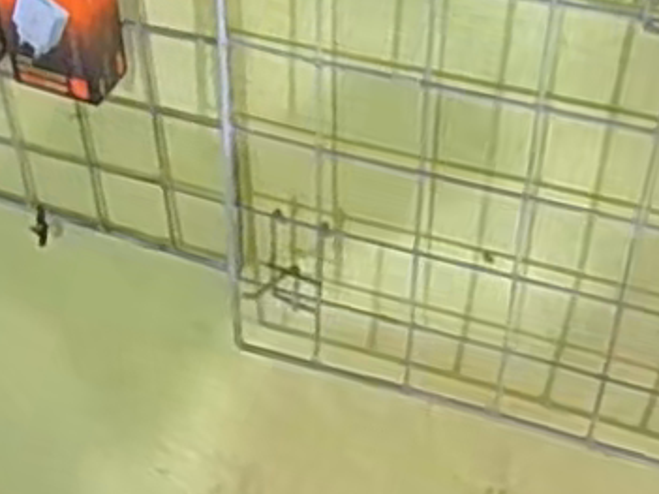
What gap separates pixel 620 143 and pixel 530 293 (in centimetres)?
12.9

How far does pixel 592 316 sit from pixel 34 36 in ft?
1.155

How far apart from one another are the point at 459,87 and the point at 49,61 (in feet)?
0.738

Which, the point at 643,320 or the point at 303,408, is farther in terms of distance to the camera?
the point at 303,408

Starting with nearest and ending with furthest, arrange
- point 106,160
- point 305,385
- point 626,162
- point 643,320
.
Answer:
point 626,162 → point 643,320 → point 106,160 → point 305,385

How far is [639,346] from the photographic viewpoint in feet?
2.238

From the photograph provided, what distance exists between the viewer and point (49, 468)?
3.709 ft

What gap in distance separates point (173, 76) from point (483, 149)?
0.186 metres

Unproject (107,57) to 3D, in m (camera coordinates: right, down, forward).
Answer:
(-0.124, -0.106, 0.644)

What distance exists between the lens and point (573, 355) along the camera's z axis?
0.699 m

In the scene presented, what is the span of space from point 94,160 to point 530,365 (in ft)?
0.994

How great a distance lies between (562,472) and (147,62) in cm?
39.8

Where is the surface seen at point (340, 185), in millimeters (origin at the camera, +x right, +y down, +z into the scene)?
(7, -37, 695)

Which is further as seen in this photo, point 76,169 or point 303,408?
point 303,408

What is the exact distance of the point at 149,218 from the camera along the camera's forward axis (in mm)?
766

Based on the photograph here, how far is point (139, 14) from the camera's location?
64.6cm

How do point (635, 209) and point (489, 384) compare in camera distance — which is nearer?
point (635, 209)

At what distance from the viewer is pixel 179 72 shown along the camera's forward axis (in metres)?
0.675

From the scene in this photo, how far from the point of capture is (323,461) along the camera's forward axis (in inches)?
34.65

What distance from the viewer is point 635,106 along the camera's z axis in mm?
579

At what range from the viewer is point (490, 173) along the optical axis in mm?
638

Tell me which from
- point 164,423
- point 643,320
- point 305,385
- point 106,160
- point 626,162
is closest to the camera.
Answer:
point 626,162

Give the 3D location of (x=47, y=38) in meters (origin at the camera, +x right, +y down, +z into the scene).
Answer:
(-0.154, -0.114, 0.624)
